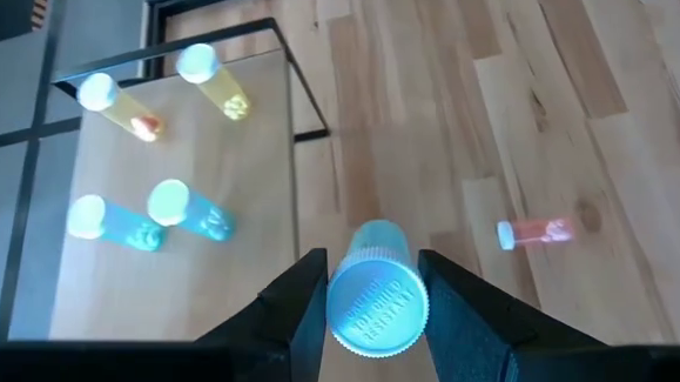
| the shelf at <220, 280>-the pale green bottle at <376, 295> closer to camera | the pale green bottle |
